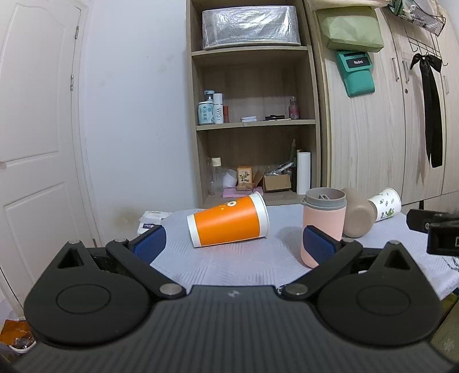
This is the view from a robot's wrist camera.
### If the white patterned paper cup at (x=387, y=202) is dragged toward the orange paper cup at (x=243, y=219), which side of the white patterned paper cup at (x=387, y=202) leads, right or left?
left

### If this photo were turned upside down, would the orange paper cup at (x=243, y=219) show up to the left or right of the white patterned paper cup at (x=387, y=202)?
right

